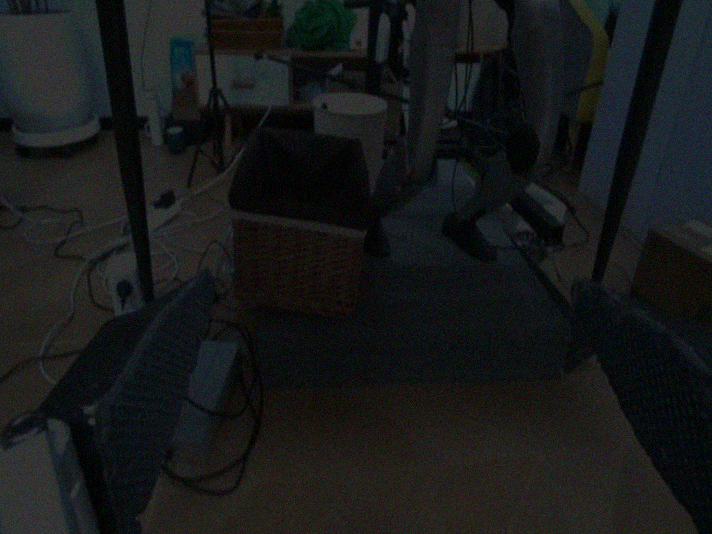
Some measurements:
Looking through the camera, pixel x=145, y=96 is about 2.162 m away.
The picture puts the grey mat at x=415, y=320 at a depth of 1.021 m.
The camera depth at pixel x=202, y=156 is 2.134 m.
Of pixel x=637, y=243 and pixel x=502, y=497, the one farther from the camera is pixel x=637, y=243.
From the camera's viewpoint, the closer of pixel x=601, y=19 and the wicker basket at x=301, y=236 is the wicker basket at x=301, y=236.
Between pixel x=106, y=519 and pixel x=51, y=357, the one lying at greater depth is pixel x=51, y=357.
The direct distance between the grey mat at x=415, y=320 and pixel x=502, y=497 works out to 0.350 m.
